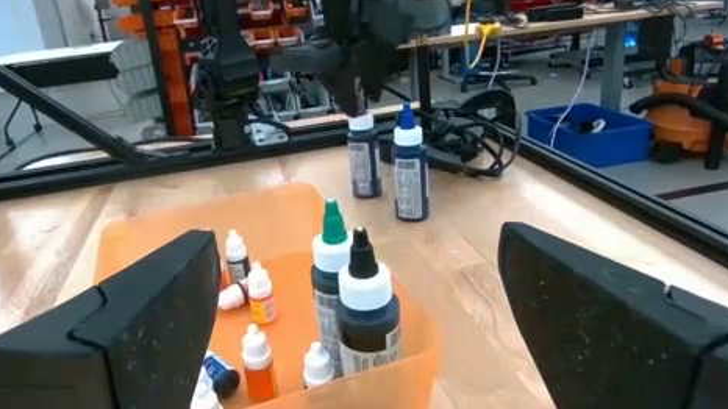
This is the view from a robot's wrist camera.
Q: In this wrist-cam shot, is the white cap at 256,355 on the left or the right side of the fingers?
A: Left.
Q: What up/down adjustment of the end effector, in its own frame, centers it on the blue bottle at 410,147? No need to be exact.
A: Down: 11 centimeters.
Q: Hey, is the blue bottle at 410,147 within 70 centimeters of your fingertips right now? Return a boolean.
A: True
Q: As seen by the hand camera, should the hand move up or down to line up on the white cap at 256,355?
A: Down.
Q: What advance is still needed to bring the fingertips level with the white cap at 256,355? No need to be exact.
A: Approx. 14 centimeters.
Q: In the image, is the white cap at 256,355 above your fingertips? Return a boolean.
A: False.
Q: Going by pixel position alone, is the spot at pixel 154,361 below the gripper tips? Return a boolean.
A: True.
